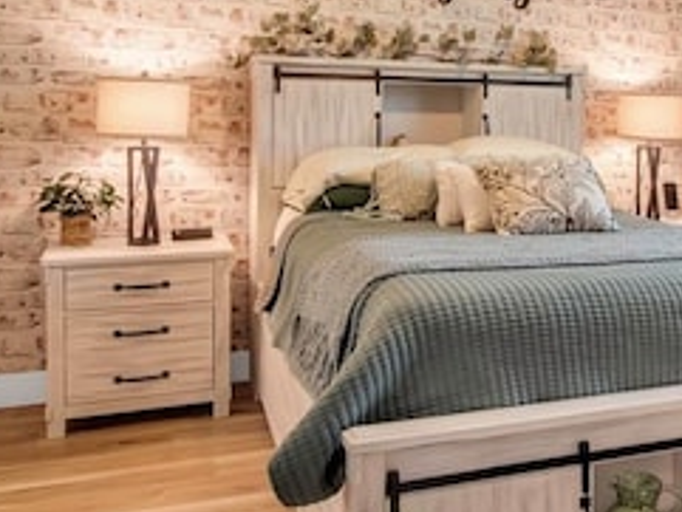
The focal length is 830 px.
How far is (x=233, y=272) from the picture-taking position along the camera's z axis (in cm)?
428

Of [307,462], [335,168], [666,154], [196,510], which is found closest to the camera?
[307,462]

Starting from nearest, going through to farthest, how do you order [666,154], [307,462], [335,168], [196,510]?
[307,462] < [196,510] < [335,168] < [666,154]

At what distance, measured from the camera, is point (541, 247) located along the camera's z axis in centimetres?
251

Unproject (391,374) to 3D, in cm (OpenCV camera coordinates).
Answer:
(13, 26, 193)

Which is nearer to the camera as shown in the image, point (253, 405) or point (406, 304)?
point (406, 304)

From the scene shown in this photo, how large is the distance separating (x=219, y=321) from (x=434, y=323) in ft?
6.57

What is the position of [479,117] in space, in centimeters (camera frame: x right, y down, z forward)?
(73, -73, 422)

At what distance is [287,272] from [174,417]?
1.07 metres

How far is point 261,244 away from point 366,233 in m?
1.10

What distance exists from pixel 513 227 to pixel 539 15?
198 centimetres

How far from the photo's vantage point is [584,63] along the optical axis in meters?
4.50

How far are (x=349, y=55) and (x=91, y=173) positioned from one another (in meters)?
1.33

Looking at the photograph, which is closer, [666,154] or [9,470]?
[9,470]

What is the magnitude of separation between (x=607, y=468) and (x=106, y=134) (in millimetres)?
2453

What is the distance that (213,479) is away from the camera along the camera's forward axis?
3.28 meters

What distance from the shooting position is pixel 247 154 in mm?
4192

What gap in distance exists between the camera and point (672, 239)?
264 cm

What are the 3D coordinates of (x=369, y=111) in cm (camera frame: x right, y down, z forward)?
(15, -73, 411)

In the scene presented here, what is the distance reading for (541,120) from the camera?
427 centimetres

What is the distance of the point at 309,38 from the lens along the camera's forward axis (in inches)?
163

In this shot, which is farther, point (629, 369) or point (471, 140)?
point (471, 140)

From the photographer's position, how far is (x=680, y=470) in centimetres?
249
